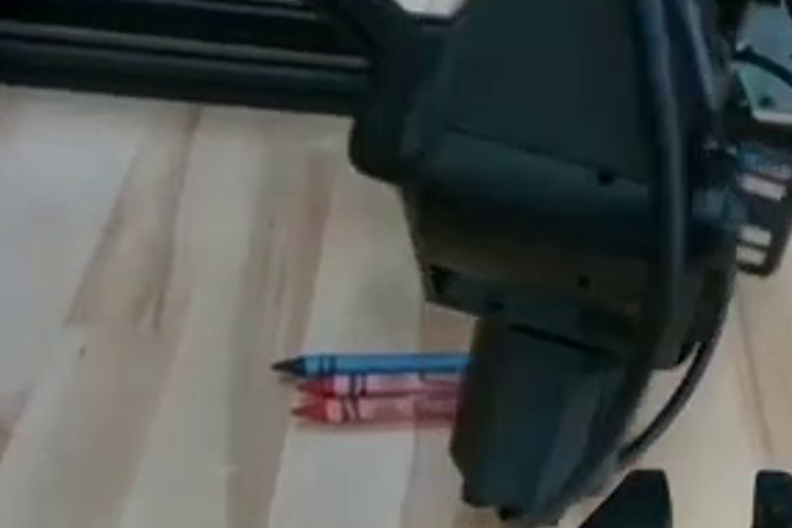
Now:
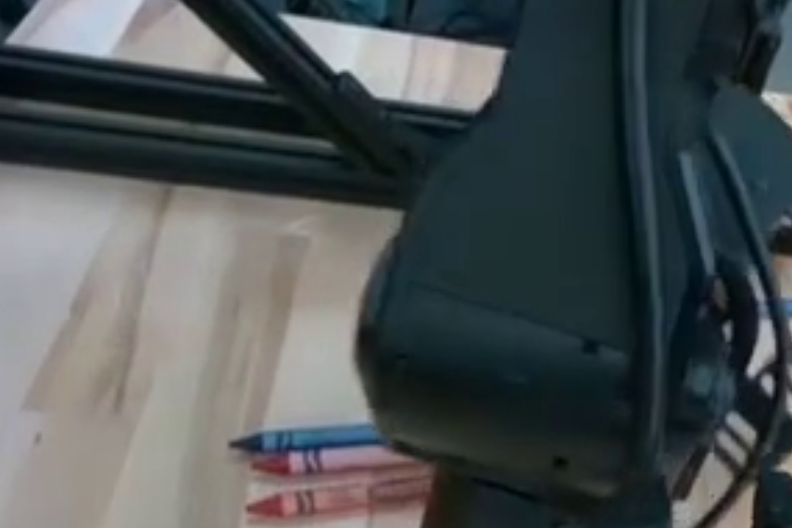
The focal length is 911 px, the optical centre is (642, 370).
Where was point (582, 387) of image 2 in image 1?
moved
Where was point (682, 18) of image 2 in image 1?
moved
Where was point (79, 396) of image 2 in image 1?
[119, 312]
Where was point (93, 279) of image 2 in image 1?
[125, 198]
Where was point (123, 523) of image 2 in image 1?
[171, 435]
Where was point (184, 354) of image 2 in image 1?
[222, 269]
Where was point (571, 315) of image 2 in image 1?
moved
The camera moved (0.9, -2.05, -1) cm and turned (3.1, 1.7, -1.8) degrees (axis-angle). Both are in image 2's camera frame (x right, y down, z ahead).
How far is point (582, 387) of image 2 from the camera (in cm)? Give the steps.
In image 1: it moved, so can't triangulate
Estimated depth: about 18.0 cm
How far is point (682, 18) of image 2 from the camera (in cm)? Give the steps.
In image 1: it moved, so can't triangulate
Estimated depth: about 16.7 cm
